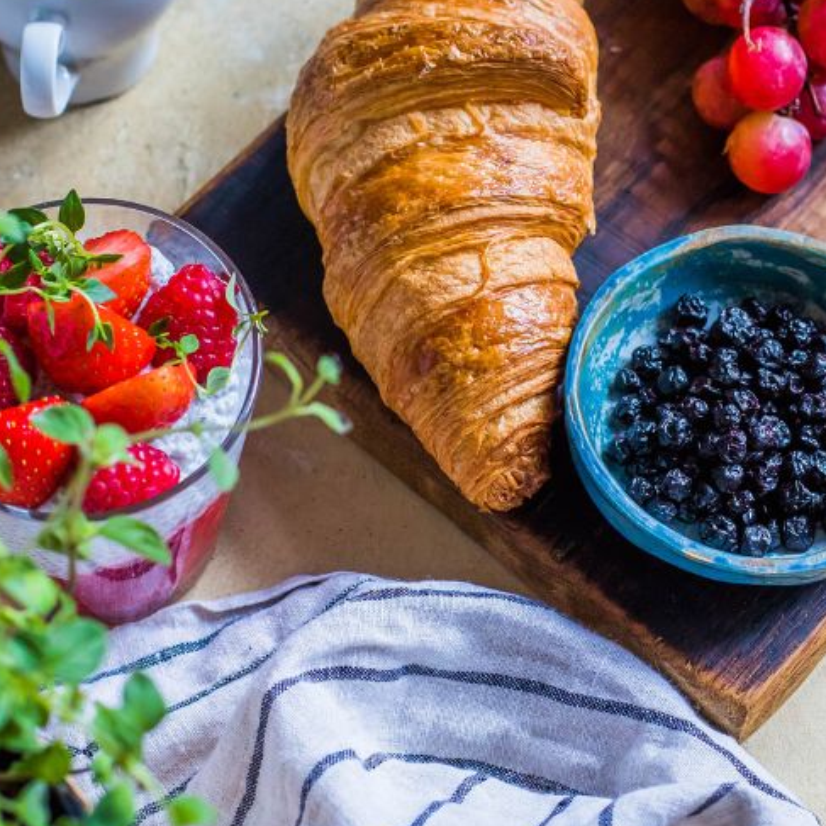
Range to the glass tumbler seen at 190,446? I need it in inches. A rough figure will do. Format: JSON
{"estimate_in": 25}
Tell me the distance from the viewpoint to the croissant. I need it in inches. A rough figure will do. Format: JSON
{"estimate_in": 27}
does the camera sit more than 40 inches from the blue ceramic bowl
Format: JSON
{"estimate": false}
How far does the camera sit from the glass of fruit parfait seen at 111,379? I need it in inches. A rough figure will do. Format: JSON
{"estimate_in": 25}
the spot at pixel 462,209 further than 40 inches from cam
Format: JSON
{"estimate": false}
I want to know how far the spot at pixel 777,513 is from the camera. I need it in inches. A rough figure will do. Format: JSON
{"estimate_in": 26}
